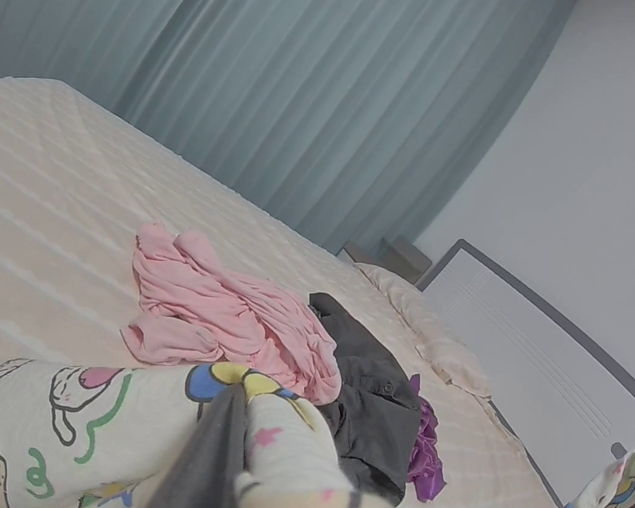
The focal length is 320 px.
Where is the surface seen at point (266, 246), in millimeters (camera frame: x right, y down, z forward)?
(-146, -20, 906)

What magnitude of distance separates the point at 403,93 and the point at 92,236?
1.584 meters

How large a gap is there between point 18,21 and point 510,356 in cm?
263.7

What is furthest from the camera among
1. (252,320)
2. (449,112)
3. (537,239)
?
(449,112)

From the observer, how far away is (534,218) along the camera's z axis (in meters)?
1.420

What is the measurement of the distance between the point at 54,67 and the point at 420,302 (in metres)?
1.983

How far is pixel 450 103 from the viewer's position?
5.299 ft

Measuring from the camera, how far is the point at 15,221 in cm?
29.0

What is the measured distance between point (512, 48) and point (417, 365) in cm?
185.2

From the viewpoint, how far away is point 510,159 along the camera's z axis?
1.664 meters

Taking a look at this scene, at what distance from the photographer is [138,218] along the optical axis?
0.526 meters

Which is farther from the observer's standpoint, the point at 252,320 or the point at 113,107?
the point at 113,107

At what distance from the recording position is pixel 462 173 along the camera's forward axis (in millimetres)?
1863

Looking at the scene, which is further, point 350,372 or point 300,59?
point 300,59

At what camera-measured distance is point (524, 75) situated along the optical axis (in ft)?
5.445

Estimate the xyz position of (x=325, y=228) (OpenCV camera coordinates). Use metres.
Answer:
(0.048, -0.141, 1.762)

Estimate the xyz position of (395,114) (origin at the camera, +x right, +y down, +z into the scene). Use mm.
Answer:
(424, -706, 1558)

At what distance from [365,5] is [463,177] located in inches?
44.26

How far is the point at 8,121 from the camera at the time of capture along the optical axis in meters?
0.416

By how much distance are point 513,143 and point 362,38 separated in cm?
105.8

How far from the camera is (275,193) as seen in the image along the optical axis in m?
1.575

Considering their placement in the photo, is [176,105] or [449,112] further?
[449,112]

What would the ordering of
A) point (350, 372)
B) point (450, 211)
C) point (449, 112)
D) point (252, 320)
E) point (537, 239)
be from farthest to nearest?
1. point (450, 211)
2. point (449, 112)
3. point (537, 239)
4. point (350, 372)
5. point (252, 320)
